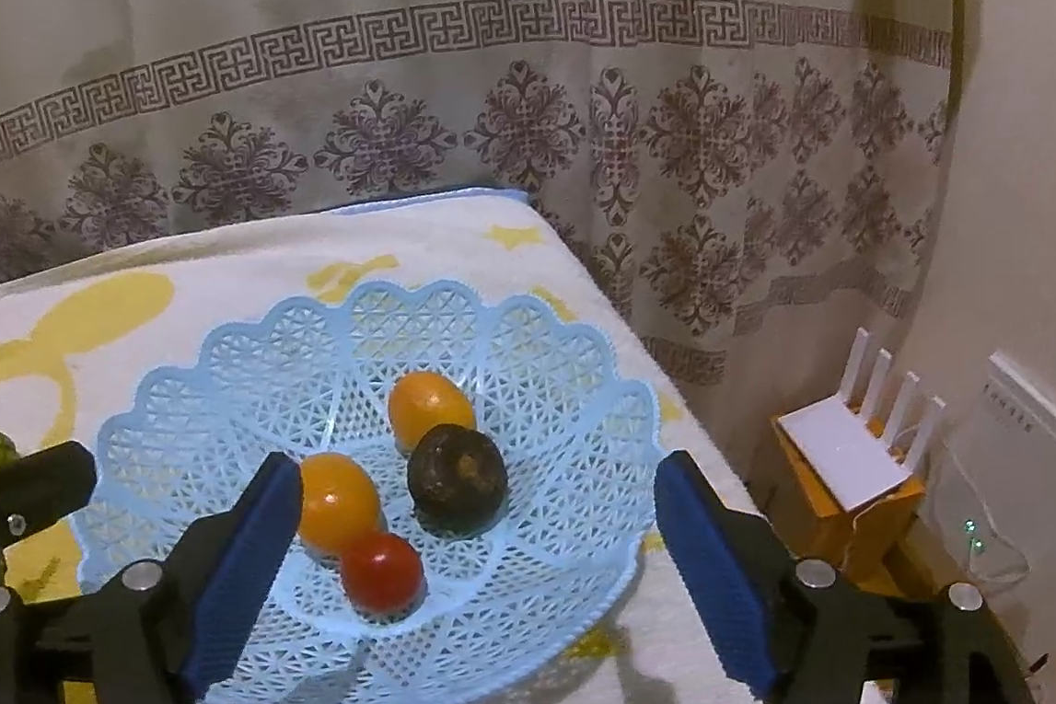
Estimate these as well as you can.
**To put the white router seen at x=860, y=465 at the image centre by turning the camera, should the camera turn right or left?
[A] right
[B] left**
A

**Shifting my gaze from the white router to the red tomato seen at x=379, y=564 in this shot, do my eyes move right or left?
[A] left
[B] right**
A

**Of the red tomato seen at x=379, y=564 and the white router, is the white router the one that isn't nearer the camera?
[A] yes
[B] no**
A

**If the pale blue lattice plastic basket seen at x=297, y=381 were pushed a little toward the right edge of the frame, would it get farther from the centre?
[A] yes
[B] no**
B

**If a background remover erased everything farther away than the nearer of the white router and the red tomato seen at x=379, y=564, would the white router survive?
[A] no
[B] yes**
A

